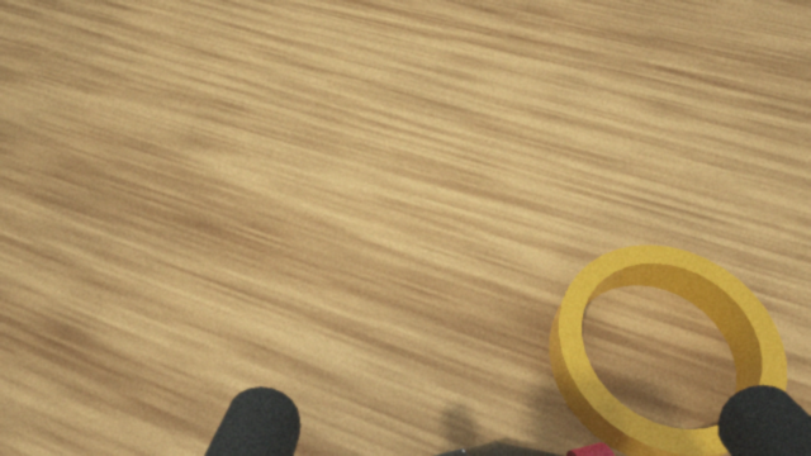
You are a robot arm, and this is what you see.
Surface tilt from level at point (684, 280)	90 degrees
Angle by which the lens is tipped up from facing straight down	32 degrees
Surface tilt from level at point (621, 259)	0 degrees
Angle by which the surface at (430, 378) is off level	0 degrees
